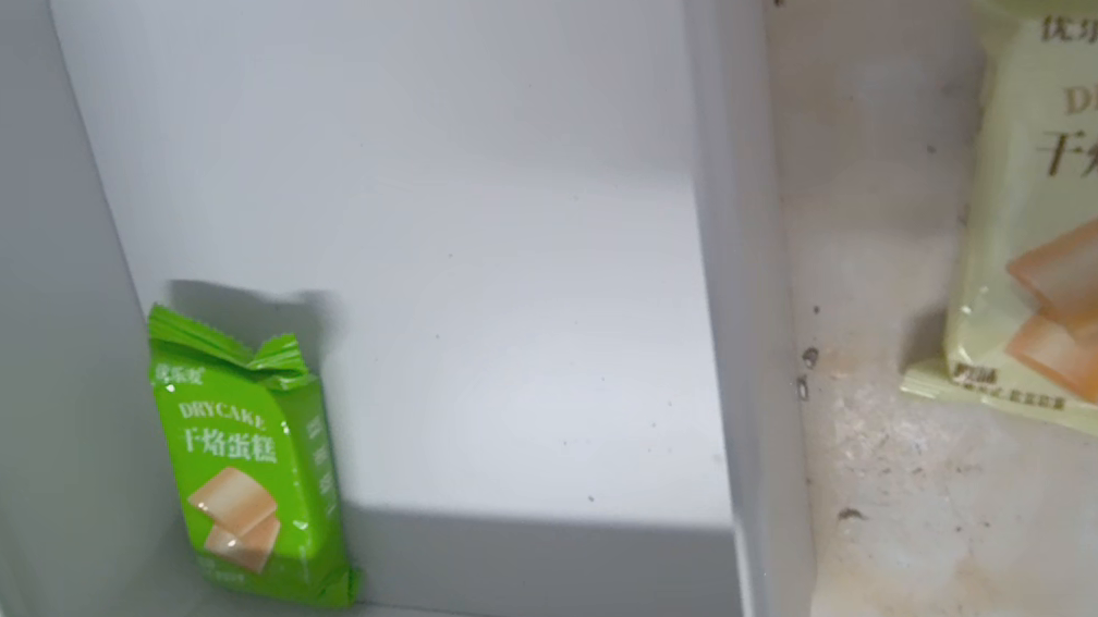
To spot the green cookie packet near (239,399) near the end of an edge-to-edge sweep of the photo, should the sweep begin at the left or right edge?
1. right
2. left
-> 1.
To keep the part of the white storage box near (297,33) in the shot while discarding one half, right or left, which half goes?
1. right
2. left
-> 1.
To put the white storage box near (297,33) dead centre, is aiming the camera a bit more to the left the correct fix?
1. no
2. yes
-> 2.
